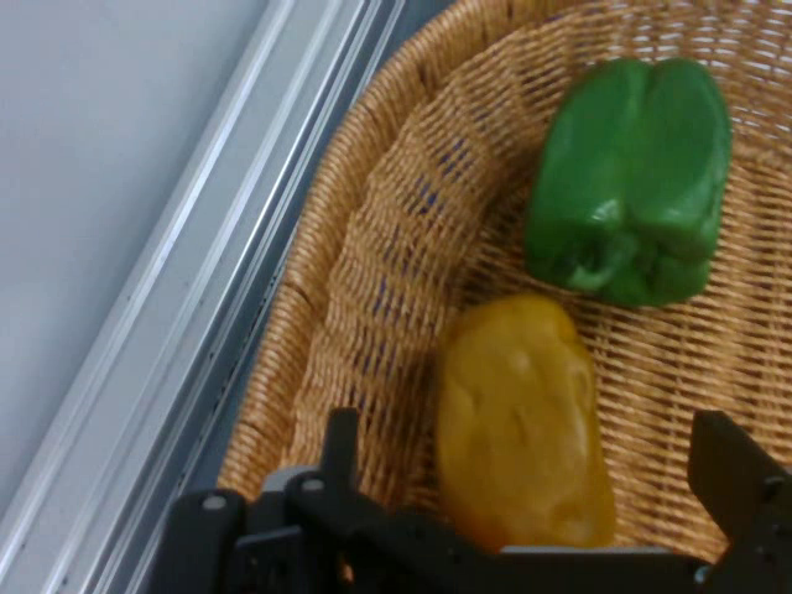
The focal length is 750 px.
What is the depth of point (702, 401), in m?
0.280
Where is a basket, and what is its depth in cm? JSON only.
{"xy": [360, 272], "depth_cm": 28.2}
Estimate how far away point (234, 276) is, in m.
0.404
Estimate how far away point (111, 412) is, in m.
0.381
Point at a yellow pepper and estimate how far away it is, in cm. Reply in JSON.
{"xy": [521, 421], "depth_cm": 23.6}
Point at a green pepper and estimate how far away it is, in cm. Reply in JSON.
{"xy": [631, 186], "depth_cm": 24.4}
